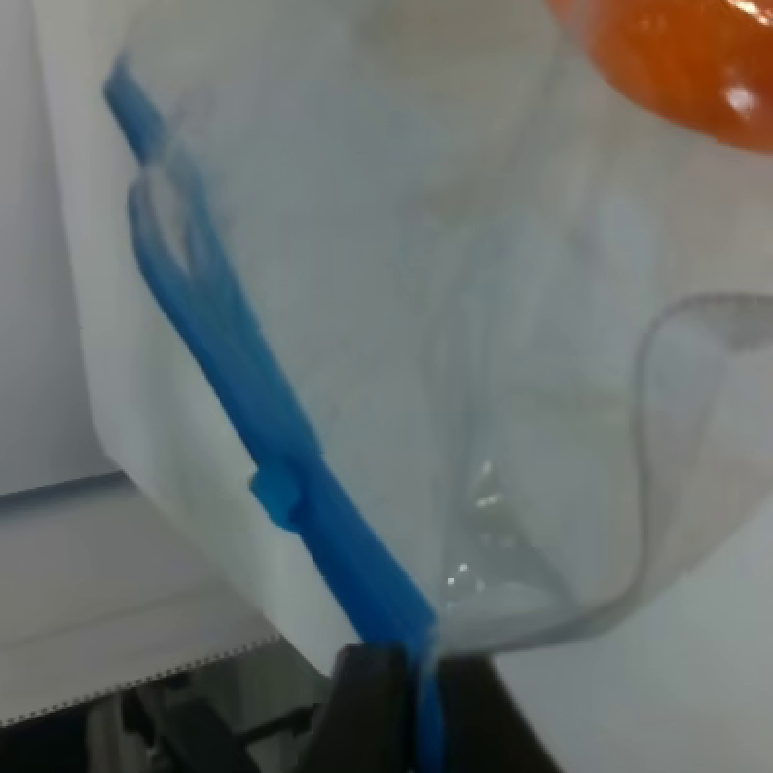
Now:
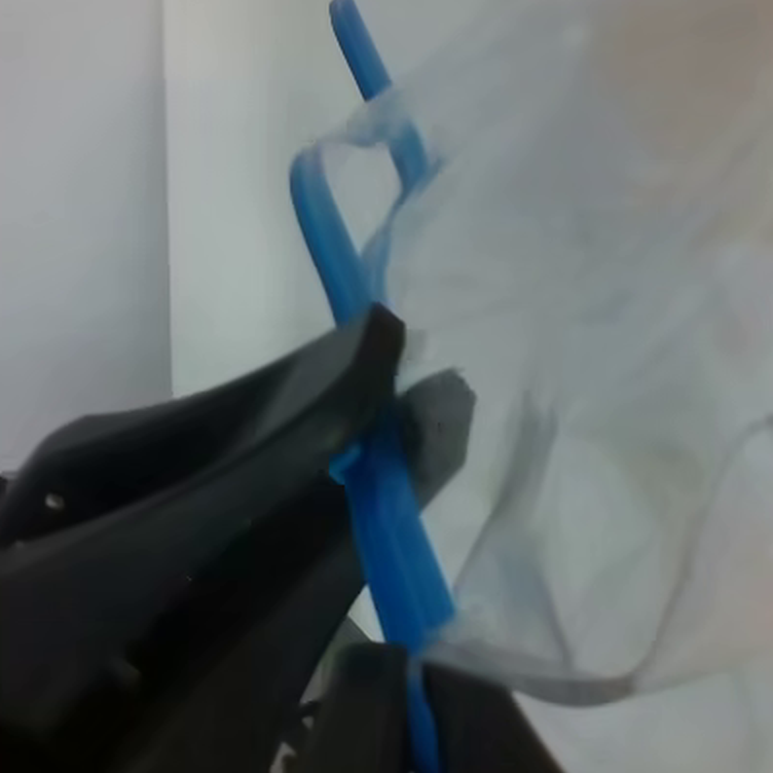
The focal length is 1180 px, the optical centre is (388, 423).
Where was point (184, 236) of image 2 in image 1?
[80, 265]
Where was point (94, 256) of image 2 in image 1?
out of view
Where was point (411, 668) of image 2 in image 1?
on the gripper
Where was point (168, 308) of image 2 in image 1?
[79, 337]
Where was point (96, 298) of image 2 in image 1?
[6, 334]
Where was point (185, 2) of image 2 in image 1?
[54, 39]
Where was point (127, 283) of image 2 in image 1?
[35, 316]
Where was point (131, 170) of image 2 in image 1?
[25, 206]
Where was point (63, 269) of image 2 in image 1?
out of view
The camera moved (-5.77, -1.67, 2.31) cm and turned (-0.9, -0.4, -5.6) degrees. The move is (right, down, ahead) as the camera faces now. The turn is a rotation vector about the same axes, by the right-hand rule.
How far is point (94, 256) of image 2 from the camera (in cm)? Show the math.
Match in image 1: out of view, so can't triangulate
Depth by eye ≈ 85.2 cm
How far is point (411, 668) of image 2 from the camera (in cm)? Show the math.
Match in image 1: it moves with the camera, so can't triangulate
Depth by eye ≈ 10.8 cm
